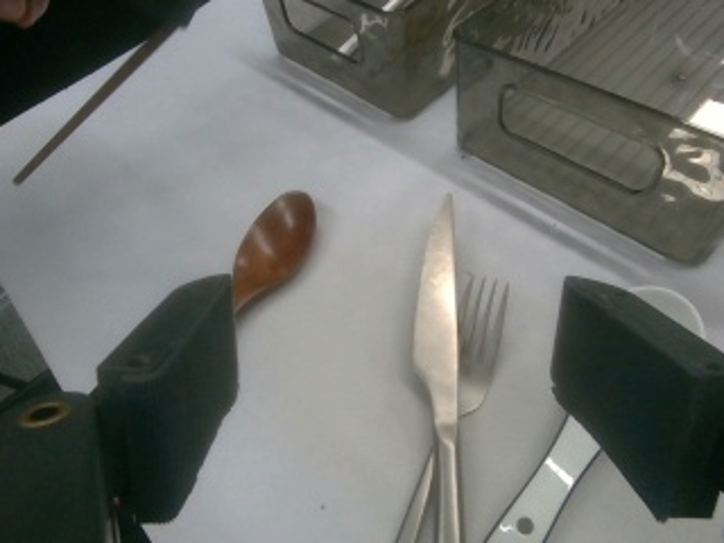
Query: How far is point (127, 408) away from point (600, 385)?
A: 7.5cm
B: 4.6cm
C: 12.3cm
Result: A: 7.5cm
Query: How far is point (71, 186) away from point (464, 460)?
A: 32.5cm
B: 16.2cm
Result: A: 32.5cm
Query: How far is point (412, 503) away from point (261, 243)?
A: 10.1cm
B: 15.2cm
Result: B: 15.2cm
